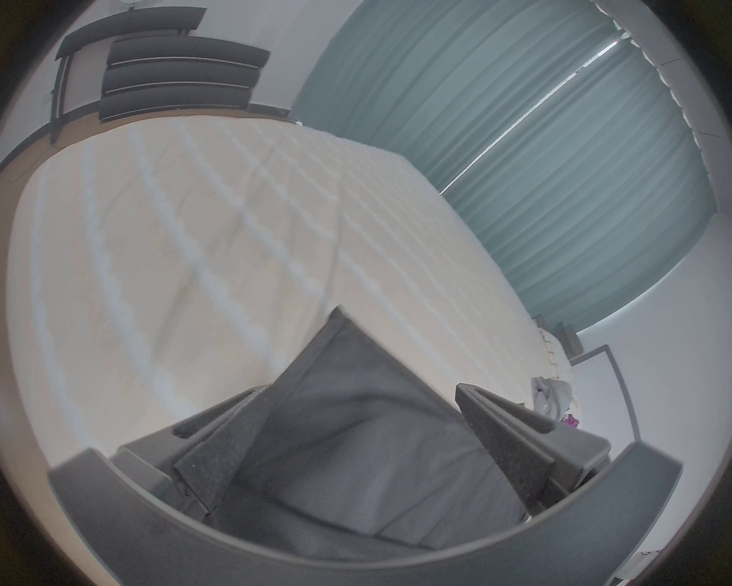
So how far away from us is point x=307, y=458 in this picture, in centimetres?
~12 cm.
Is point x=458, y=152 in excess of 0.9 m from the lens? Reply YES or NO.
YES.
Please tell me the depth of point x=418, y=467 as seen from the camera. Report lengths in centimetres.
~16 cm.
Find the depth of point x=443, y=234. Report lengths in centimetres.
~61 cm.
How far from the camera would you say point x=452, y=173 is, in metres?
~1.26 m.
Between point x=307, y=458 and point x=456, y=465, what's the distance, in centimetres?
~20 cm.
